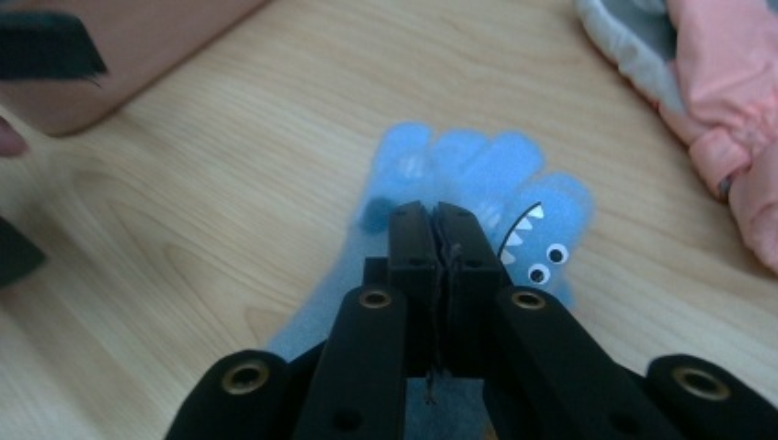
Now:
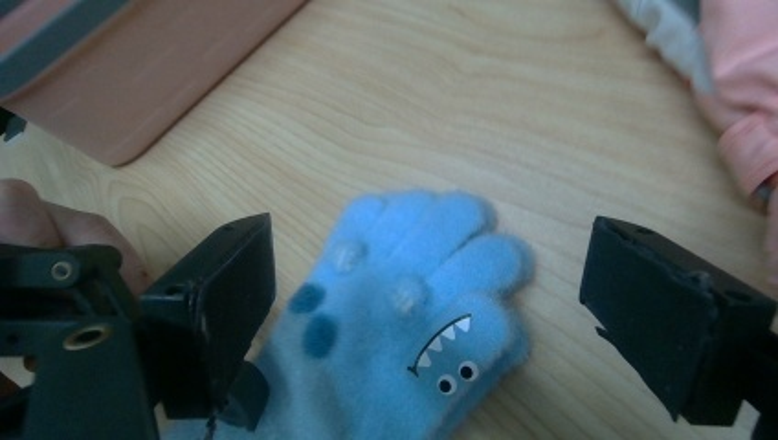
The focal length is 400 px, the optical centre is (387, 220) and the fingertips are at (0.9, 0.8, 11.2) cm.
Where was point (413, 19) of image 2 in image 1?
[408, 24]
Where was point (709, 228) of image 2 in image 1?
[683, 210]
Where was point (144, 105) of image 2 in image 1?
[110, 68]
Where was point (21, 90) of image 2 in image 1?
out of view
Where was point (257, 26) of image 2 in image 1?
[238, 4]
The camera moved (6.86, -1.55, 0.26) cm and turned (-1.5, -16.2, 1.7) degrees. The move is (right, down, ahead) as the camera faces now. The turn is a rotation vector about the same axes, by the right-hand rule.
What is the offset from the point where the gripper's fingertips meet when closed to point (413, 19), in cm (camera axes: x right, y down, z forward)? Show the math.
Same point in image 1: (408, 24)
Lens distortion: small
Corrected for the turn = (408, 24) rotated by (1.5, 16.2, -1.7) degrees = (521, -3)
Shift in x = 521 − 413 = 108 px
Pixels from centre = 521 − 387 = 134 px
Depth = (focal length × move right − pixels from centre × move ahead) ÷ shift = (400 × 6.86 − 134 × 0.26) ÷ 108 = (2744 − 34.84) ÷ 108 = 2709.16 ÷ 108 = 25.1 cm
Right of the camera ≈ 1.7 cm
Down from the camera ≈ -12.8 cm
From the fingertips = (right, down, depth) − fingertips = (1.7, -12.8, 25.1) − (0.9, 0.8, 11.2) = (0.8, -13.6, 13.9) cm
Would the fingertips close on that exact spot? no
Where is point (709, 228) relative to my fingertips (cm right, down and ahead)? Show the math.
Same point in image 1: (683, 210)
Lens distortion: small
Corrected for the turn = (683, 210) rotated by (1.5, 16.2, -1.7) degrees = (912, 181)
Shift in x = 912 − 709 = 203 px
Pixels from centre = 912 − 387 = 525 px
Depth = (focal length × move right − pixels from centre × move ahead) ÷ shift = (400 × 6.86 − 525 × 0.26) ÷ 203 = (2744 − 136.5) ÷ 203 = 2607.5 ÷ 203 = 12.8 cm
Right of the camera = (x − centre x) × depth ÷ focal length = (709 − 387) × 12.8 ÷ 400 = 10.3 cm
Down from the camera = (y − centre y) × depth ÷ focal length = (228 − 220) × 12.8 ÷ 400 = 0.3 cm
From the fingertips = (right, down, depth) − fingertips = (10.3, 0.3, 12.8) − (0.9, 0.8, 11.2) = (9.4, -0.5, 1.6) cm
Would the fingertips close on that exact spot? no
